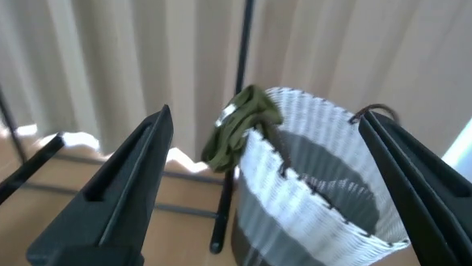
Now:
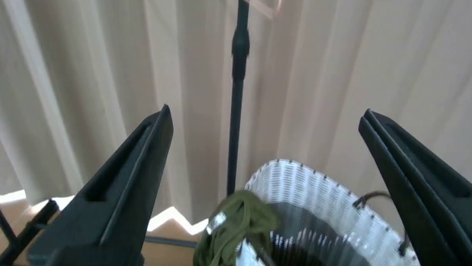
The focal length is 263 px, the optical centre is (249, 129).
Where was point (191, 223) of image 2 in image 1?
[194, 161]
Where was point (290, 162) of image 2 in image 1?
[292, 89]
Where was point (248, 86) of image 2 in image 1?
[255, 10]
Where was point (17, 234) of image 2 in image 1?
[28, 159]
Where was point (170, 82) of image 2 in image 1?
[182, 1]
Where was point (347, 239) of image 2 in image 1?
[341, 158]
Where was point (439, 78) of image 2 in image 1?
[432, 9]
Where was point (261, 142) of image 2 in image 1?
[264, 72]
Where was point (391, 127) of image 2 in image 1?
on the gripper
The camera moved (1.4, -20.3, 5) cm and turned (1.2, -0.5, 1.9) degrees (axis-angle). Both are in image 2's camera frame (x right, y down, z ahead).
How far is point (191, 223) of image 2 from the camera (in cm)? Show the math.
Match in image 1: (194, 161)
Lens distortion: small
Without the rotation = (194, 161) rotated by (-1.2, 0.5, -1.9) degrees = (197, 168)
Disparity in y = 168 - 223 = -55 px
Pixels from centre = 168 - 129 = 39 px
Depth = (focal length * move down - pixels from centre * move ahead) / disparity = (263 * (-20.3) - 39 * 5) / (-55) = (-5338.9 - 195) / (-55) = -5533.9 / (-55) = 100.6 cm
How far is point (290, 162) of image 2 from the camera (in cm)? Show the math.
Match in image 1: (292, 89)
Lens distortion: small
Without the rotation = (292, 89) rotated by (-1.2, 0.5, -1.9) degrees = (293, 93)
Disparity in y = 93 - 162 = -69 px
Pixels from centre = 93 - 129 = -36 px
Depth = (focal length * move down - pixels from centre * move ahead) / disparity = (263 * (-20.3) - (-36) * 5) / (-69) = (-5338.9 - (-180)) / (-69) = -5158.9 / (-69) = 74.8 cm
